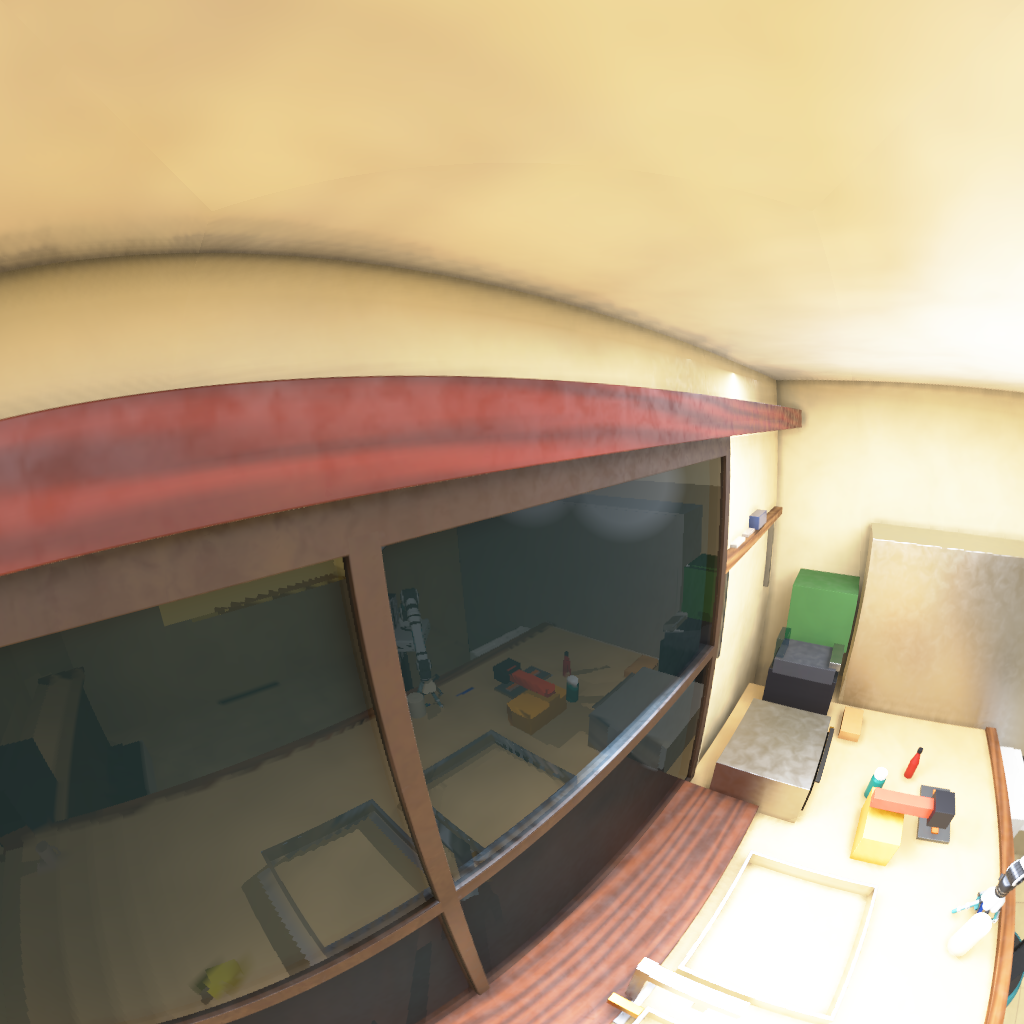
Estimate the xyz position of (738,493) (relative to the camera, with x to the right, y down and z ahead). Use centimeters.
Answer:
(91.7, -7.5, 164.0)

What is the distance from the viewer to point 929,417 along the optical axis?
5.122 feet

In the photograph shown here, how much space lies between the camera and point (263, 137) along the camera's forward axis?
0.625 feet

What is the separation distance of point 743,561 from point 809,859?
1312 mm

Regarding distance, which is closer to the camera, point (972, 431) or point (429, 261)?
point (429, 261)

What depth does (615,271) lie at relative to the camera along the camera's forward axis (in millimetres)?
570

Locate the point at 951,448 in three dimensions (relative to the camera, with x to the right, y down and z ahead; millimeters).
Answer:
(2296, -332, 1495)

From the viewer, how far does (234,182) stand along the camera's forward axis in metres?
0.232

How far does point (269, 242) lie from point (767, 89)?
461mm

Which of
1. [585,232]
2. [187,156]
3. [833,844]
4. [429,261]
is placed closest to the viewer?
[187,156]

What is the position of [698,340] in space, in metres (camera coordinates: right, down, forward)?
(0.525, -0.483, 1.113)

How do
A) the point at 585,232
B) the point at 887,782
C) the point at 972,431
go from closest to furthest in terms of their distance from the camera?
the point at 585,232
the point at 887,782
the point at 972,431

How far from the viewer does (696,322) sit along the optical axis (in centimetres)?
88.9

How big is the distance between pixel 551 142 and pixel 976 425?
2622 millimetres

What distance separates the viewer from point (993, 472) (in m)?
1.321

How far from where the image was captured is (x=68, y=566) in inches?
9.15

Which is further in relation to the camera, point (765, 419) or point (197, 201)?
point (765, 419)

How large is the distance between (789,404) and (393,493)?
246.2cm

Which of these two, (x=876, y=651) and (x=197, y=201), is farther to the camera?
(x=876, y=651)

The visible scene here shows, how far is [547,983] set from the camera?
2.393 ft

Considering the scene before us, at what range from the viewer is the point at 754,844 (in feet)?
3.723

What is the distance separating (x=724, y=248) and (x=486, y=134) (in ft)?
1.179

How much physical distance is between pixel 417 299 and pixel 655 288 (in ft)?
1.282
